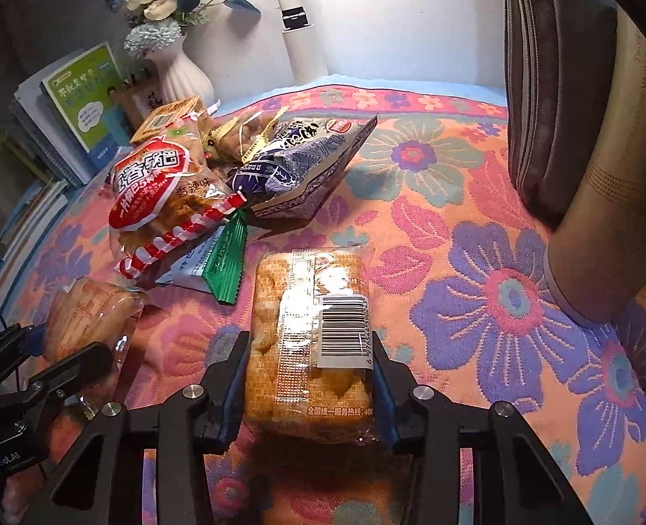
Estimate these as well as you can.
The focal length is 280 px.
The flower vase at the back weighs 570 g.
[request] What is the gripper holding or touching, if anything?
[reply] Its jaws are around a clear-wrapped pack of golden-brown baked snacks with a white barcode label.
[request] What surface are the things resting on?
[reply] A colourful floral cloth
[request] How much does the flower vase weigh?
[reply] 570 g
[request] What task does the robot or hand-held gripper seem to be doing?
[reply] It seems to be picking up or moving packaged snacks on a table.
[request] need distance the biscuit pack at [86, 312] to the pastry pack at [307, 340]
[reply] 121mm
